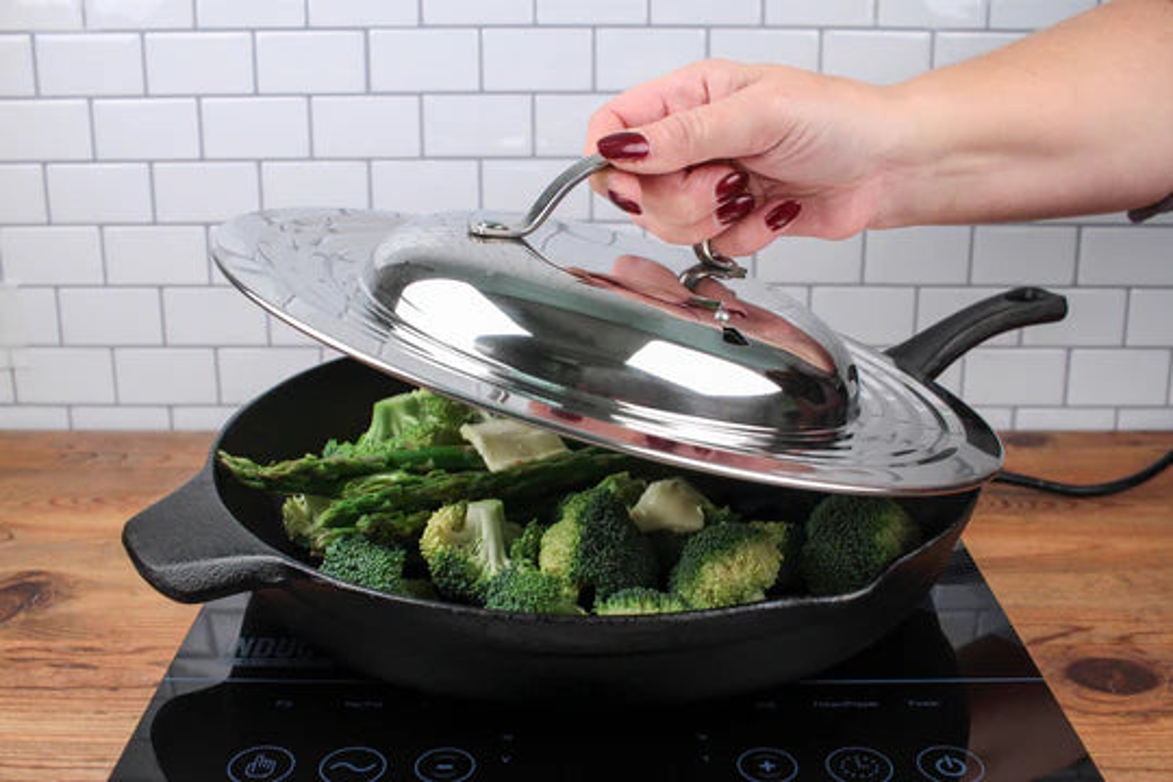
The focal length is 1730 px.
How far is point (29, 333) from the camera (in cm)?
105.6
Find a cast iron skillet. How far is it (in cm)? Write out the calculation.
Position in the image: (507, 641)
Opposite edges: (142, 570), (950, 550)
Apparent size = sqrt((950 - 142)^2 + (570 - 550)^2) = 808 px
Actual size: about 30.2 cm
Distance from the camera = focal length * actual size / apparent size = 1730 * 30.2 / 808 = 64.7 cm
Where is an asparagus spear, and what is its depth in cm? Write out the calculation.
Position in the image: (474, 487)
Opposite edges: (322, 513), (652, 465)
Apparent size = sqrt((652 - 322)^2 + (513 - 465)^2) = 333 px
Actual size: about 14.0 cm
Distance from the camera = focal length * actual size / apparent size = 1730 * 14.0 / 333 = 72.7 cm
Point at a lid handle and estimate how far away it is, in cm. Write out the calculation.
Position in the image: (561, 192)
Opposite edges: (474, 220), (743, 268)
Apparent size = sqrt((743 - 474)^2 + (268 - 220)^2) = 273 px
Actual size: about 10.8 cm
Distance from the camera = focal length * actual size / apparent size = 1730 * 10.8 / 273 = 68.4 cm
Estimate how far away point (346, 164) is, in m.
1.020
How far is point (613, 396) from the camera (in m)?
0.641
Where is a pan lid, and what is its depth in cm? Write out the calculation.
Position in the image: (604, 342)
Opposite edges: (220, 231), (995, 452)
Apparent size = sqrt((995 - 220)^2 + (452 - 231)^2) = 806 px
Actual size: about 31.0 cm
Distance from the camera = focal length * actual size / apparent size = 1730 * 31.0 / 806 = 66.5 cm
